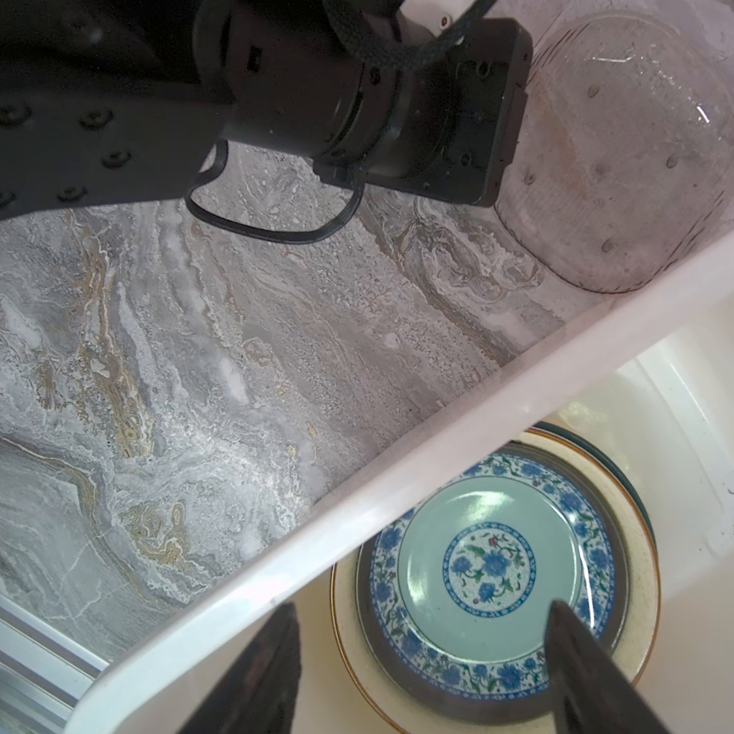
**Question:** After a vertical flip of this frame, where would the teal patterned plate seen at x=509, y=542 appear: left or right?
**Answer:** right

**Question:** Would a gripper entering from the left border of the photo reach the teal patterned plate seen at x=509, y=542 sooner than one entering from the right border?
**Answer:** no

